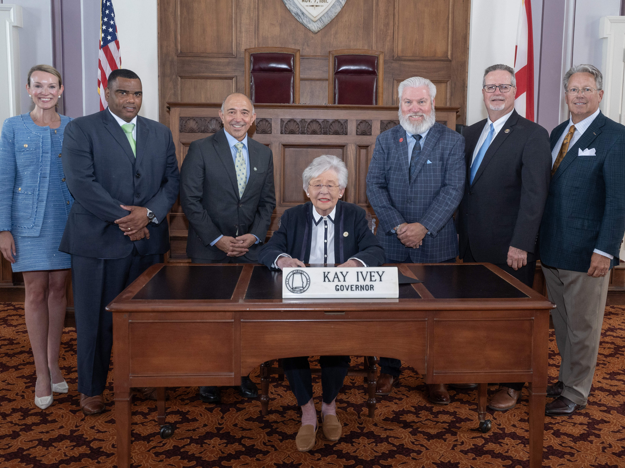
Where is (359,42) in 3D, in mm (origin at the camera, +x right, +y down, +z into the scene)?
(544, -2206, 5912)

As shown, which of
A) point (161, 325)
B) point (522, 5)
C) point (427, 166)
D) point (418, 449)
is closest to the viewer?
point (161, 325)

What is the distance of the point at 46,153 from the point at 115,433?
1.42m

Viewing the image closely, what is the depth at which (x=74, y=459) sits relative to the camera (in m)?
2.12

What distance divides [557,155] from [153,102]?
4370mm

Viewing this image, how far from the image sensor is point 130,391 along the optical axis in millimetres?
1799

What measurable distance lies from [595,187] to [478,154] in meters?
0.60

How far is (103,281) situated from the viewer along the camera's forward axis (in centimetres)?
253

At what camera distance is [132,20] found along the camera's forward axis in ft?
18.1

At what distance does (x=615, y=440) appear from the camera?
7.53 feet

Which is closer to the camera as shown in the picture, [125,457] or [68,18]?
[125,457]

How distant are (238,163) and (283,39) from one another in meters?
3.56

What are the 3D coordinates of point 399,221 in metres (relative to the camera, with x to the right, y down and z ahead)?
(0.45, -0.06, 2.67)

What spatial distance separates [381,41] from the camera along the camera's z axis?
5.91 meters

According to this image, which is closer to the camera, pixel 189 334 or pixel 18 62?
pixel 189 334

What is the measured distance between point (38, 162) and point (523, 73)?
4307 mm

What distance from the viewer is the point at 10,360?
3.27 metres

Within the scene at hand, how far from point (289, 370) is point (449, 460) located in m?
0.76

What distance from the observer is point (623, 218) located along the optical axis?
238cm

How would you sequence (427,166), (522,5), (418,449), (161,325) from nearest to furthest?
(161,325) → (418,449) → (427,166) → (522,5)

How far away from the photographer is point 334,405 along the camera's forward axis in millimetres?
2382

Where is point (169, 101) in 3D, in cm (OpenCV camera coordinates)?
(-134, -125, 484)

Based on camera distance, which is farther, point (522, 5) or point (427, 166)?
point (522, 5)
